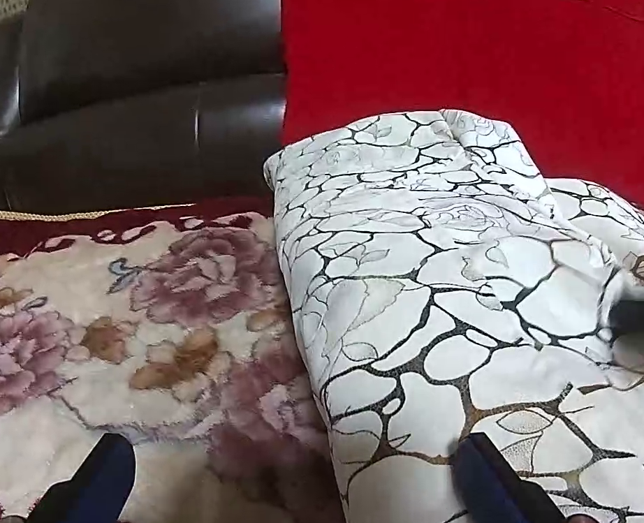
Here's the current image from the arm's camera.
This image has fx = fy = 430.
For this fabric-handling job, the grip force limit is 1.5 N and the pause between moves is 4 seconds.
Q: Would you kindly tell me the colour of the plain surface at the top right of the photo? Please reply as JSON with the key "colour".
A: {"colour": "red"}
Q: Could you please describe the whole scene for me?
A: A folded or bunched piece of patterned fabric lies in the middle and right of the view, beside a plush textile with a flower design. Behind them are a dark, shiny, leather-like surface on the left and a plain, bright cloth-like surface on the right. Dark gripper tips show along the lower edge.
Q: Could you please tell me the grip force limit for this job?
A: The grip force limit is 1.5 N.
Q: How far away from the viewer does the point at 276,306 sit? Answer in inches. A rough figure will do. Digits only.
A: 12
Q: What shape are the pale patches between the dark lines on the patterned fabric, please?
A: Irregular, rounded, pebble-like shapes
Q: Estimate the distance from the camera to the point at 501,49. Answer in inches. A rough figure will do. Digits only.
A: 19
